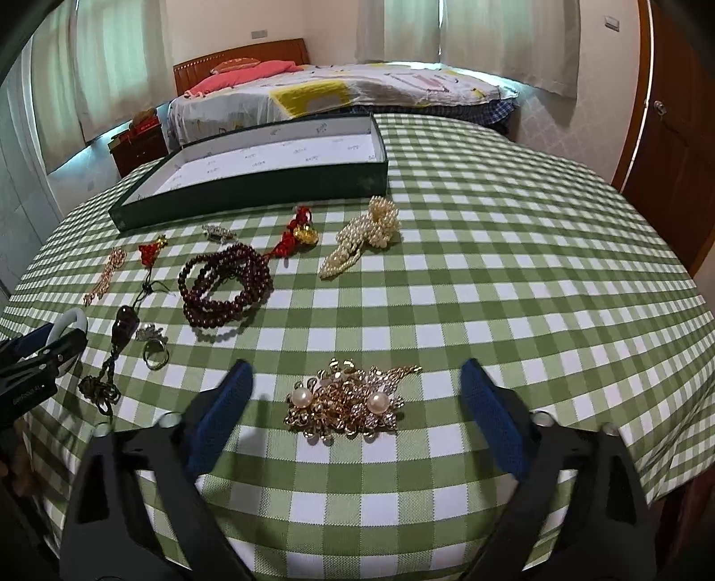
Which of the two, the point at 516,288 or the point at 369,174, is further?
the point at 369,174

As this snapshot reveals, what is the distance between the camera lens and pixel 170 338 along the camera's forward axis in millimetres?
145

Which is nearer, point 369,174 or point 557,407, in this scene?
point 557,407

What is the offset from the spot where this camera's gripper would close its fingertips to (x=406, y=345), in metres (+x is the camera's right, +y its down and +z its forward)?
(0.024, -0.007, 0.011)

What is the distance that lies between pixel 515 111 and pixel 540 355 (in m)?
1.729

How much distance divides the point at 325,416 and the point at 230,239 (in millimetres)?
166

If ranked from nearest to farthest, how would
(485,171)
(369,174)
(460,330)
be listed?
1. (460,330)
2. (369,174)
3. (485,171)

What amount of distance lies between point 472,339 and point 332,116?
37.0cm

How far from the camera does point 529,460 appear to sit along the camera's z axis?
0.179 ft

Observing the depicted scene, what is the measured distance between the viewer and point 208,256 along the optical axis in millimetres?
177

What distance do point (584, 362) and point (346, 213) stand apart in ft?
0.685

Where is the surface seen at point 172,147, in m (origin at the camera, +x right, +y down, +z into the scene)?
(-1.580, -1.203, 1.728)

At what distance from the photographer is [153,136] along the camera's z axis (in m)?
1.414

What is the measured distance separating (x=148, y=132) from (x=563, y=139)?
2.780 meters

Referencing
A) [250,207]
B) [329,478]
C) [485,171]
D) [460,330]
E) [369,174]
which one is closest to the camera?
[329,478]

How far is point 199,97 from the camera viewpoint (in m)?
1.348

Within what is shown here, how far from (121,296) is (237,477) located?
185 millimetres

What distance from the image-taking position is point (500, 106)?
1.061m

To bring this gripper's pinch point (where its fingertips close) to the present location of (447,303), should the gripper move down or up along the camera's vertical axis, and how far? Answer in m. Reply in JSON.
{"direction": "up", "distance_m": 0.028}

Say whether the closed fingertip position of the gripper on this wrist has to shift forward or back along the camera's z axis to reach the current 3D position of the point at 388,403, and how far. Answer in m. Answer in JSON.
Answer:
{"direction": "back", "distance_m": 0.023}

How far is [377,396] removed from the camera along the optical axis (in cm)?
10.7

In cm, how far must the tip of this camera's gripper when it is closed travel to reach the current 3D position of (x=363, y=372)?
0.5

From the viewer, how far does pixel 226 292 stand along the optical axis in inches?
6.69

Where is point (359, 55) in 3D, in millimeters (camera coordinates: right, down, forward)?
(12, -1883, 1641)

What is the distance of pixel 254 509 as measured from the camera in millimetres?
83

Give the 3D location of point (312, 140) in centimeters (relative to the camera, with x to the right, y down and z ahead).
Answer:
(-6.8, -22.1, 36.6)

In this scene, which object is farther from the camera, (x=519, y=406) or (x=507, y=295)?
(x=507, y=295)
